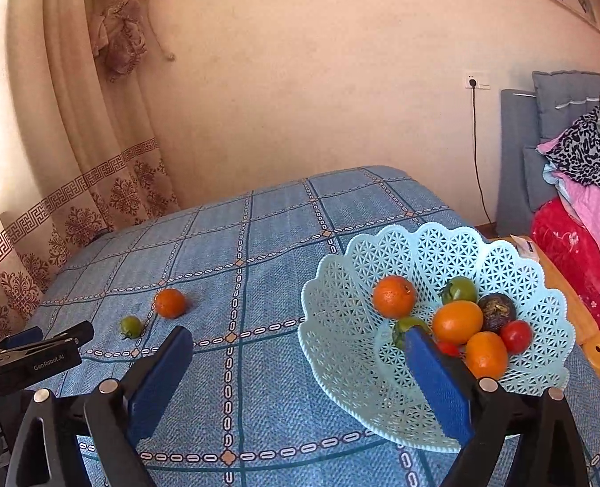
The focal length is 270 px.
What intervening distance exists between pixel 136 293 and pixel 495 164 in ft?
5.418

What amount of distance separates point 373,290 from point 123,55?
113.1 centimetres

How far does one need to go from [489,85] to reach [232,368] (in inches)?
61.44

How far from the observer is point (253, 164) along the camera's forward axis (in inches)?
46.10

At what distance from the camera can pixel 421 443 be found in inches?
3.77

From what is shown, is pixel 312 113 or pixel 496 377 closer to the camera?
pixel 496 377

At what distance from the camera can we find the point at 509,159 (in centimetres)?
107.7

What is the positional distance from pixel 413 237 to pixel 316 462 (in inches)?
8.69

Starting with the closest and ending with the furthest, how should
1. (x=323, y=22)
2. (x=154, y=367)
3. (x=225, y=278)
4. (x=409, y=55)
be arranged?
1. (x=154, y=367)
2. (x=225, y=278)
3. (x=323, y=22)
4. (x=409, y=55)

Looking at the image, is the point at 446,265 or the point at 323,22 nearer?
the point at 446,265

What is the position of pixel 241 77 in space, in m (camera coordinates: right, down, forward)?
(-0.238, -0.697, 0.970)

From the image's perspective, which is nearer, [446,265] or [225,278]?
[446,265]

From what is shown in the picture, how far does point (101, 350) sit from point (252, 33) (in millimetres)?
1178

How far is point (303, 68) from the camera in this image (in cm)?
96.7

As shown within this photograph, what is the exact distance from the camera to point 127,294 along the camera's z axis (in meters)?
0.357

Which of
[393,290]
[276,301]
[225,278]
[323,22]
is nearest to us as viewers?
[393,290]

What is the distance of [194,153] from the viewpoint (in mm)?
1125

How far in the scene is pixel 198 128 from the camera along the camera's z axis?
106.9 cm

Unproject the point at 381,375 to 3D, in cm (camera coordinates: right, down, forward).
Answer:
(6.2, 10.0, 18.3)

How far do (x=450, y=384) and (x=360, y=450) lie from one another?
124mm

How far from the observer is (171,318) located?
30.3 cm

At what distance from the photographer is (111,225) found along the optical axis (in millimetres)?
730

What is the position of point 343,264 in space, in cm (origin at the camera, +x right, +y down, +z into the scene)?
(3.9, 1.8, 24.0)
